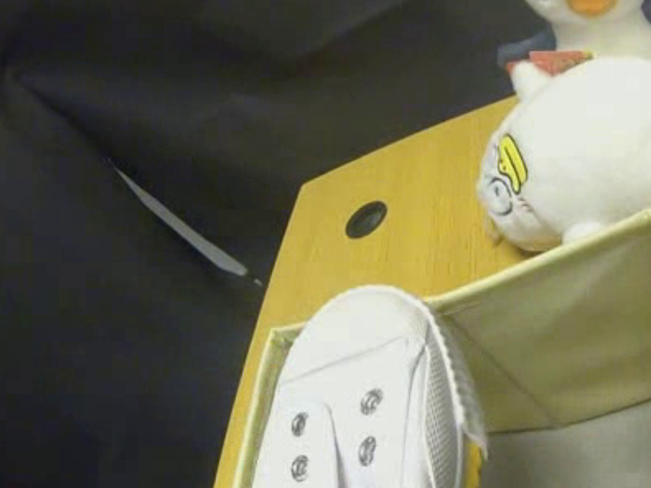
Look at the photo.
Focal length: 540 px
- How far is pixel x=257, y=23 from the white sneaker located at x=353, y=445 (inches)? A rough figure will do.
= 26
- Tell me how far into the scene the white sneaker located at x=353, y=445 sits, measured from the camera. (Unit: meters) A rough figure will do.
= 0.15
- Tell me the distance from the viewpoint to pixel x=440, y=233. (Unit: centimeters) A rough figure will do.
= 53
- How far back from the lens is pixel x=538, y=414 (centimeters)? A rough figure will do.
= 28
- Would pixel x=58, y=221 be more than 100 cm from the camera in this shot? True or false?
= False.
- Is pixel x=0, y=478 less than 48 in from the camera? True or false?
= True.
